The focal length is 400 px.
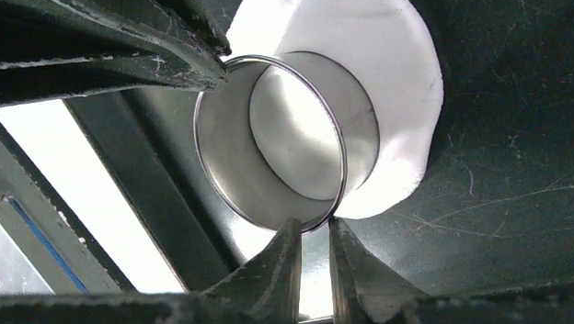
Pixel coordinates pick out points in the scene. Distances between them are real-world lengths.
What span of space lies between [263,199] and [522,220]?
104 mm

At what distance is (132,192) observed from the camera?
0.772ft

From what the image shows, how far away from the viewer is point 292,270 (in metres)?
0.10

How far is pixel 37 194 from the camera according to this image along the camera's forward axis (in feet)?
1.19

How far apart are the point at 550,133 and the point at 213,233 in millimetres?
185

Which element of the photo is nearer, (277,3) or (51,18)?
(51,18)

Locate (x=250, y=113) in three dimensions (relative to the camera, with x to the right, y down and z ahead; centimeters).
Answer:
(-1.6, -2.2, 18.3)

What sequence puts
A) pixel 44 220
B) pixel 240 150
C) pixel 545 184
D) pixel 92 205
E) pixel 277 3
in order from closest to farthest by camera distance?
pixel 545 184 < pixel 277 3 < pixel 240 150 < pixel 92 205 < pixel 44 220

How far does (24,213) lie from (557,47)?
437 mm

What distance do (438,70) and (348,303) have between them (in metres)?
0.10

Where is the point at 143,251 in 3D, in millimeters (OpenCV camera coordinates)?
(-106, 67, 299)

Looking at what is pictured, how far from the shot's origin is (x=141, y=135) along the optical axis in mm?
244

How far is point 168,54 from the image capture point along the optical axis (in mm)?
118

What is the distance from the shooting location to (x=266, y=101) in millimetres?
176

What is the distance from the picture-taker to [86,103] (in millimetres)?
236

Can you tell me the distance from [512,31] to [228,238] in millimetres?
180

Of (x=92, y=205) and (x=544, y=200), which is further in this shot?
(x=92, y=205)

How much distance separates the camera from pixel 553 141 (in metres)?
0.12

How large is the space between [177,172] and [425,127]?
0.505 feet

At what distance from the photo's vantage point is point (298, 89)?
0.17 m

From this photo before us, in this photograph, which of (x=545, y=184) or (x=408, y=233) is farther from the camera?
(x=408, y=233)

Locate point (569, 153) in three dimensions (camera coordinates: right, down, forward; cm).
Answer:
(9.2, -0.3, 12.2)

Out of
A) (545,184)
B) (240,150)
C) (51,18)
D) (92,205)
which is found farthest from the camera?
(92,205)
